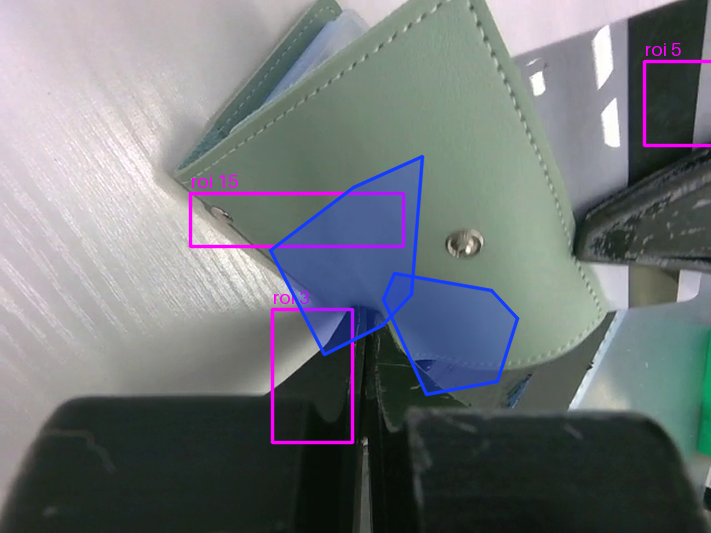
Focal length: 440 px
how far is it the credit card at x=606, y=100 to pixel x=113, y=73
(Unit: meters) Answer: 0.113
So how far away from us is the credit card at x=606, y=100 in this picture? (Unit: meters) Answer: 0.090
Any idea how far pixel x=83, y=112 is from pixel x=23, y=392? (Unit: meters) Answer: 0.065
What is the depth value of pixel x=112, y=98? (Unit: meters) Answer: 0.104
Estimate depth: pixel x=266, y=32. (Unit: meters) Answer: 0.129
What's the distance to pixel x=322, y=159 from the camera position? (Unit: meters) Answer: 0.100
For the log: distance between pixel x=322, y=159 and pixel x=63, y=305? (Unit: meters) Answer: 0.069
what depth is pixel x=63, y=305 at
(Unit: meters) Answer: 0.100
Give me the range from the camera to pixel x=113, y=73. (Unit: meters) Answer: 0.104
